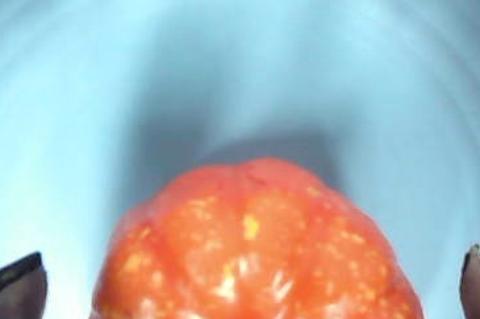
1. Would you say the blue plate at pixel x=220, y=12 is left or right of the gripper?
Left
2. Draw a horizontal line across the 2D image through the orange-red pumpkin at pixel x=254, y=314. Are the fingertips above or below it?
Above
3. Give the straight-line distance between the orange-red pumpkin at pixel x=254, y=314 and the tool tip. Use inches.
0.6in
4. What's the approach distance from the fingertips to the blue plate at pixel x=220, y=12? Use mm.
60mm
